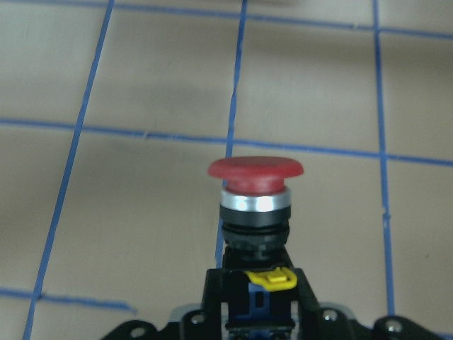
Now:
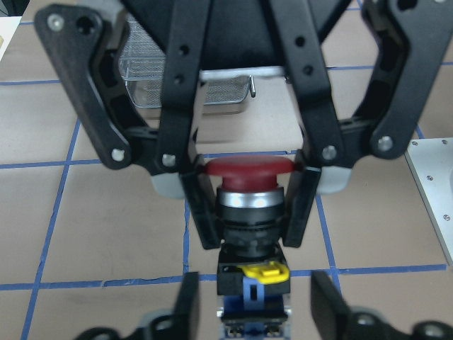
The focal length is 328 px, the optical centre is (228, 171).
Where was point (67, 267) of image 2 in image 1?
[109, 114]
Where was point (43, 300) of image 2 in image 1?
[85, 144]
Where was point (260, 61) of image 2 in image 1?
moved
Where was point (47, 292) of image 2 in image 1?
[89, 137]
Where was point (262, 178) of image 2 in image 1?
moved
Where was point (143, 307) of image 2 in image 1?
[186, 162]
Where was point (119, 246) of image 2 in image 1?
[164, 101]
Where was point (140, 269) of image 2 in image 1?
[185, 126]
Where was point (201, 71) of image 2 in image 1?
moved
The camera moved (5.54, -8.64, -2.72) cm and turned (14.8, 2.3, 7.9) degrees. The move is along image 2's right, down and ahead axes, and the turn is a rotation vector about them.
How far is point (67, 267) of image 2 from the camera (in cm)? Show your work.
Match in image 1: (109, 114)
Lens distortion: small
Without the rotation = (109, 114) rotated by (-14.8, -2.3, -7.9) degrees = (94, 217)
Disparity in y = 217 − 267 = -50 px
Pixels from centre = 217 − 171 = 46 px
Depth = (focal length × move down − pixels from centre × move ahead) / disparity = (328 × (-8.64) − 46 × (-2.72)) / (-50) = (-2833.92 − (-125.12)) / (-50) = -2708.8 / (-50) = 54.2 cm
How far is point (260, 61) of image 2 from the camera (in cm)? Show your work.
Match in image 1: it moved, so can't triangulate
Estimated depth ≈ 11.0 cm
